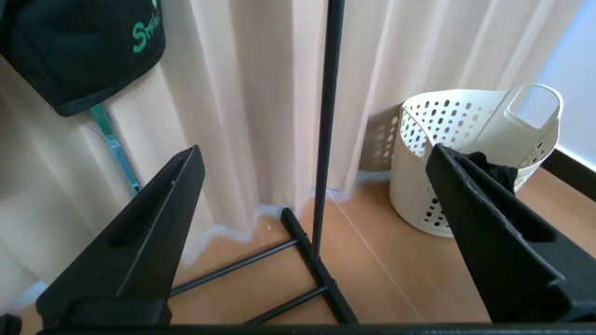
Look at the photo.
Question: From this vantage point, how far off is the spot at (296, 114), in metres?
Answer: 0.747

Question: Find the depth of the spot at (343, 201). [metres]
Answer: 1.080

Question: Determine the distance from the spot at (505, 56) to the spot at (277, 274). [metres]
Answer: 0.990

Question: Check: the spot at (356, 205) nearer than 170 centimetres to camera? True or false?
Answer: true

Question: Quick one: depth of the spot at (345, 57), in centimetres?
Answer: 75.0

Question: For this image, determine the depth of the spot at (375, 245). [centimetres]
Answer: 94.3

